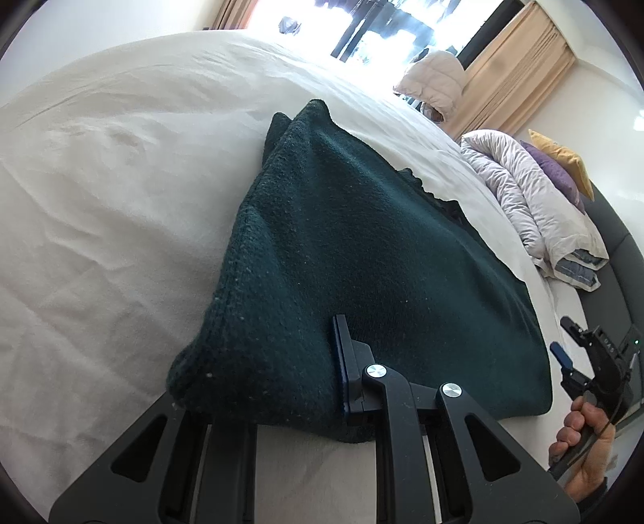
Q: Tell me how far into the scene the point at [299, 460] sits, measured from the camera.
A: ~8.3 centimeters
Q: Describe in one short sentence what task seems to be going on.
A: Someone seems to be using grippers to fold or arrange a dark green cloth item on a bed.
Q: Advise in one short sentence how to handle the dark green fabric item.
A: Pinch it gently by an edge and move it slowly so it doesn't bunch up or snag.
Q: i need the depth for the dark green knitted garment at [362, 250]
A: ~15.1 centimeters
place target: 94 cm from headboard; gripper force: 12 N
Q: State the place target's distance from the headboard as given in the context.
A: 94 cm
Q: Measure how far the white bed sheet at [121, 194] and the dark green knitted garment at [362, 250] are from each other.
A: ~15.1 centimeters
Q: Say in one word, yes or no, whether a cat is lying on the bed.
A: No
